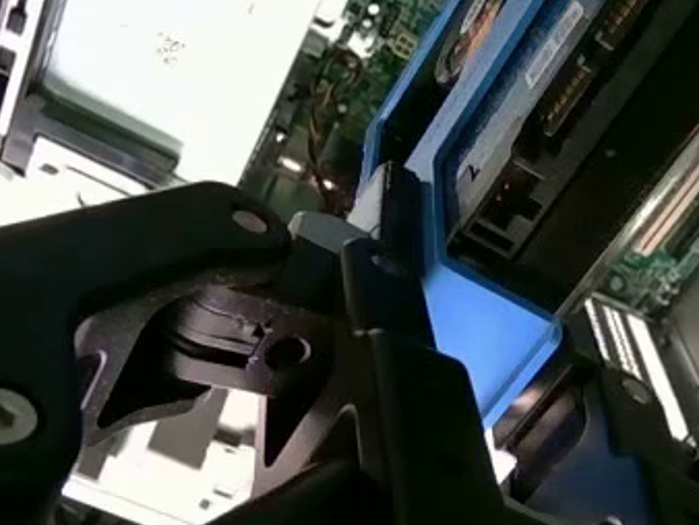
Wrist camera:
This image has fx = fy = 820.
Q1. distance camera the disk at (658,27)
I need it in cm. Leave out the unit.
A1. 12.2

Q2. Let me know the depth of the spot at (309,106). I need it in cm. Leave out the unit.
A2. 43.5

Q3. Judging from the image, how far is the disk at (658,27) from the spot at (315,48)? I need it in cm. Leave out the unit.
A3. 31.7

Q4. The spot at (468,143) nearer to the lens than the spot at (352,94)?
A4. Yes.

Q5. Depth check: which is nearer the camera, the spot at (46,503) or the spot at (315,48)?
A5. spot at (46,503)

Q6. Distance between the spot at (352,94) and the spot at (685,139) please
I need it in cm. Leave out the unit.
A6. 31.6

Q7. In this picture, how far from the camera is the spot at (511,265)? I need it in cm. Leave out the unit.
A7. 14.0

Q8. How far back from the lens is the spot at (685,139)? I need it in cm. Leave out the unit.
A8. 12.7

